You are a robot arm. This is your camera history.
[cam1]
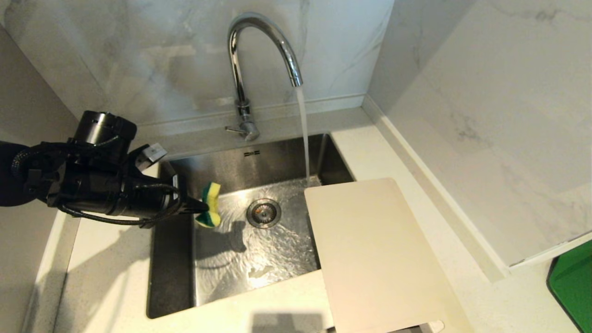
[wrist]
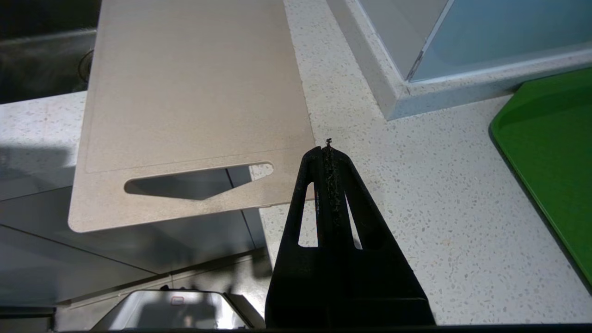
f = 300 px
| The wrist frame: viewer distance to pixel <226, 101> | 34.1cm |
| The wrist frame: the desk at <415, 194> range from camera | 31.2cm |
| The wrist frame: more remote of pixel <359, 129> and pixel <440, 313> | pixel <359, 129> |
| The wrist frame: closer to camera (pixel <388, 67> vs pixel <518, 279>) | pixel <518, 279> |
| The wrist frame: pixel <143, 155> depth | 30.7cm |
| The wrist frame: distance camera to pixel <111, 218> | 27.8cm |
